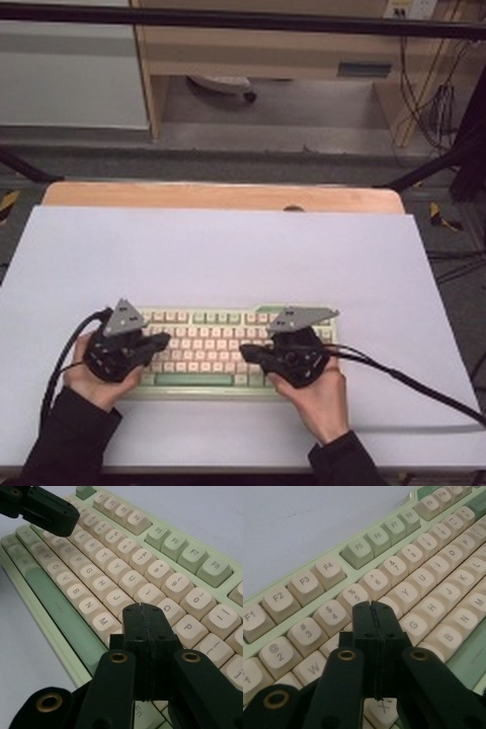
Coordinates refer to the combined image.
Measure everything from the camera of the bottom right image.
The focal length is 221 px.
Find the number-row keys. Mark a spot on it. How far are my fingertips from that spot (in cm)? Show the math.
Where the fingertips would meet: at (366, 622), depth ≈ 11.4 cm
Number-row keys: at (332, 617), depth ≈ 13.0 cm
Forward = object depth - fingertip depth = 13.0 - 11.4 = 1.6 cm
Right of the fingertips ≈ -1.8 cm
Down from the fingertips ≈ -0.2 cm
Straight-line distance = sqrt(forward^2 + right^2 + down^2) = sqrt(1.6^2 + (-1.8)^2 + (-0.2)^2) = 2.4 cm
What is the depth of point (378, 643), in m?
0.074
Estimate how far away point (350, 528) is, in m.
0.224
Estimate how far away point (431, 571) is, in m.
0.159
